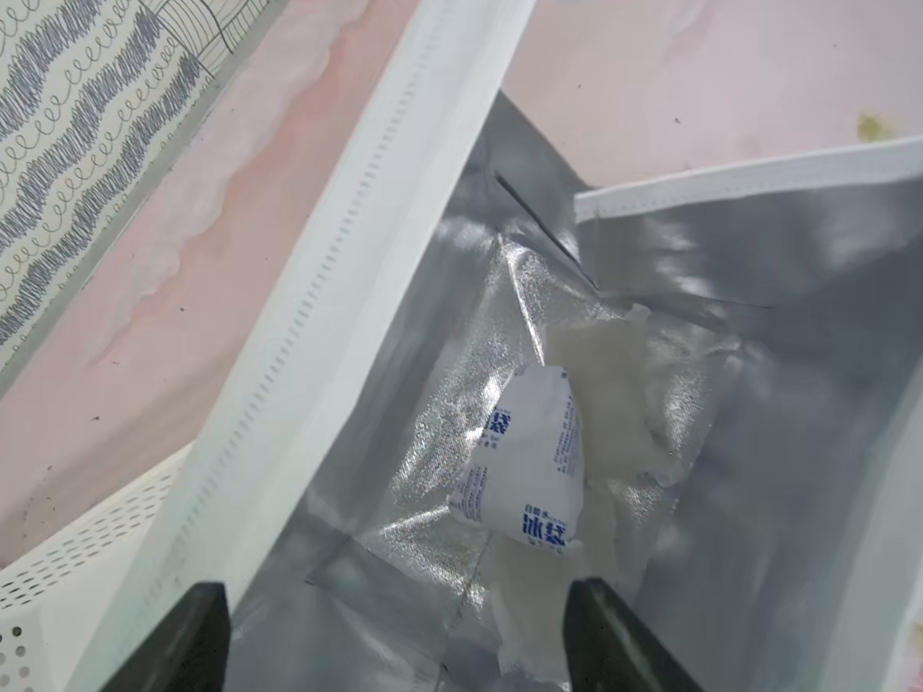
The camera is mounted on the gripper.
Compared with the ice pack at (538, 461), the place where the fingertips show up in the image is lower.
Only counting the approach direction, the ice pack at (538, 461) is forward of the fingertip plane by 16.6 cm.
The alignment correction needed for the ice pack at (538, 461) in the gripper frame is 8.0 cm right and 11.5 cm down.
